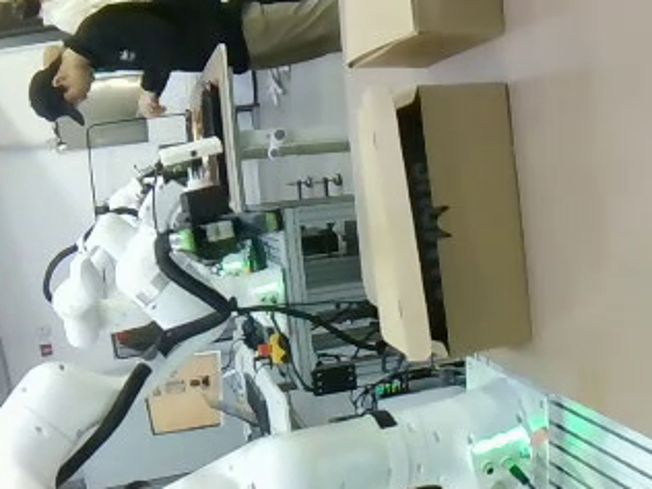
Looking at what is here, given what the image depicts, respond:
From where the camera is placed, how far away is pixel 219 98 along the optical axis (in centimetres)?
233.9

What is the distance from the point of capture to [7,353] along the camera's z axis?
5748mm

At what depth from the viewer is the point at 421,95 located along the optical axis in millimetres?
650

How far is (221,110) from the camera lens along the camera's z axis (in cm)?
231.4

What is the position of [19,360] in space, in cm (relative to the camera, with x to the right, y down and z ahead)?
(-256.4, 87.8, 577.7)

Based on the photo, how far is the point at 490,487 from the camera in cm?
92.3

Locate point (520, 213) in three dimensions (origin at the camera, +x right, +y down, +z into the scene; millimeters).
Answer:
(177, -30, 664)

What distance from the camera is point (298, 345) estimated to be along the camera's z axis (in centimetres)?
237.7

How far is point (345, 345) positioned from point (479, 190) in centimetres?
193.2

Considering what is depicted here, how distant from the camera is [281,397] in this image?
2.429m

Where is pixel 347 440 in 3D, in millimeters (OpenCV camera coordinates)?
(24, 244, 905)

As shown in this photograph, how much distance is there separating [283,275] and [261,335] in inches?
11.13

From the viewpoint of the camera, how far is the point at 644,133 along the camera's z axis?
0.474 m

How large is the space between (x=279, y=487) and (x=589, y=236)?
499mm

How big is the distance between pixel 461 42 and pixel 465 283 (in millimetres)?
227

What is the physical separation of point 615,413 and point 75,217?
5.820m

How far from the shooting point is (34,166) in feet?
18.938
